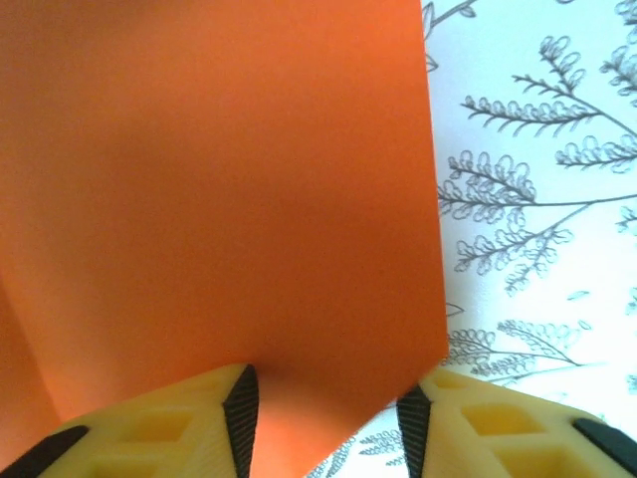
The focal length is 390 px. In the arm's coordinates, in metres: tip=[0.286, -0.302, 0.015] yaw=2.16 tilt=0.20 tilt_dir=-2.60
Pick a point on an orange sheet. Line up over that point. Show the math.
Orange sheet: pixel (217, 181)
Going straight down, the gripper lands at: (329, 381)
Error right in the picture ≈ -0.023 m
Error up in the picture ≈ 0.049 m
Picture right, in the arm's axes = (cos(yaw), sin(yaw)) = (cos(2.16), sin(2.16)) = (-0.556, 0.831)
Picture up, in the arm's axes = (-sin(yaw), cos(yaw)) = (-0.831, -0.556)
Move = error right · picture right + error up · picture up = -0.023 · (-0.556, 0.831) + 0.049 · (-0.831, -0.556) = (-0.028, -0.046) m
New position = tip + move = (0.286, -0.302) + (-0.028, -0.046) = (0.258, -0.348) m
Distance to move = √((-0.028)² + (-0.046)²) = 0.054 m
Lined up before the move (within 0.02 m)? 0.054 ≥ 0.02, so no
